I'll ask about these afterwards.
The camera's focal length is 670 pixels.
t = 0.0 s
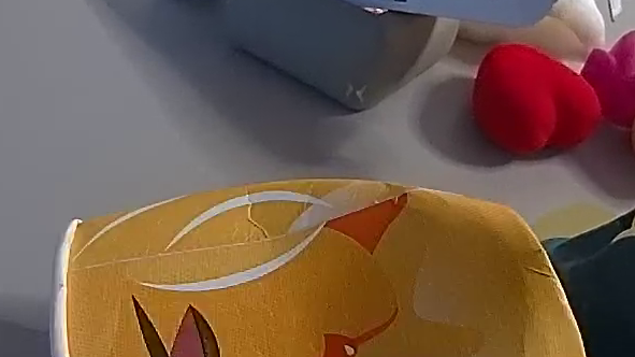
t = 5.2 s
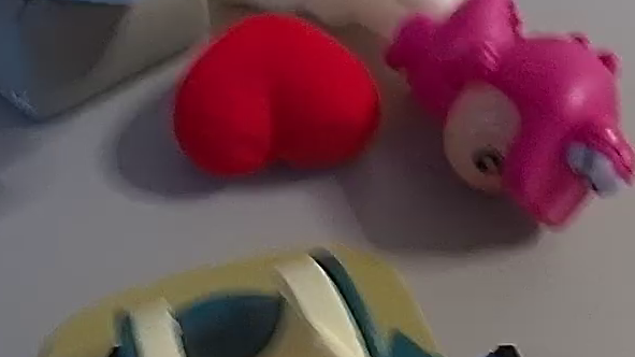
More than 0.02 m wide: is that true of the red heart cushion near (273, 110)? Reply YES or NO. YES.
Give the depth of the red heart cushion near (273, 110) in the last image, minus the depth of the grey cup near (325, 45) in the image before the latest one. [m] -0.060 m.
